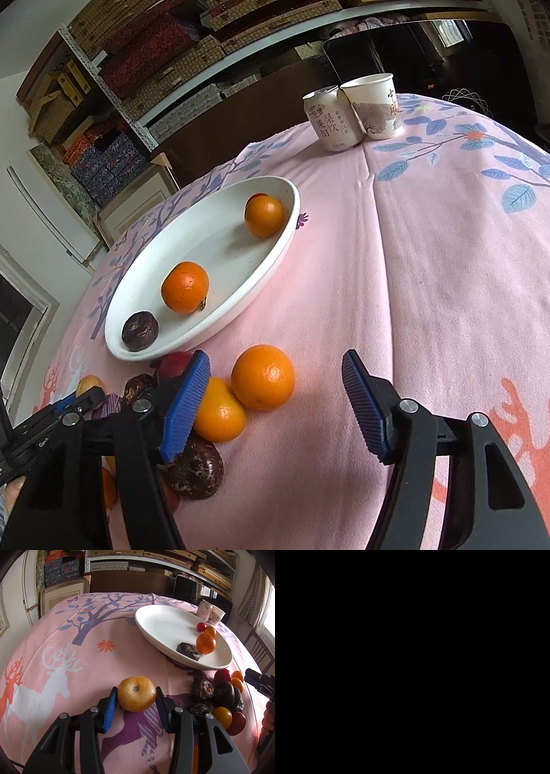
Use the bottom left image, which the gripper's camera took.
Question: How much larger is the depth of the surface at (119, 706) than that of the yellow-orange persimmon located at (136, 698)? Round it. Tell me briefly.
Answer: Estimated 0.02 m.

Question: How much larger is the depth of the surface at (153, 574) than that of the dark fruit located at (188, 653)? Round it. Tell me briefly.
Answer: Estimated 0.62 m.

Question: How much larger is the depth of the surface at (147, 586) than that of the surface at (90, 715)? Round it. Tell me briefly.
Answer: Estimated 0.80 m.

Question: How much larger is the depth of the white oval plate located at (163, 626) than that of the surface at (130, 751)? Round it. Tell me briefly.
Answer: Estimated 0.16 m.

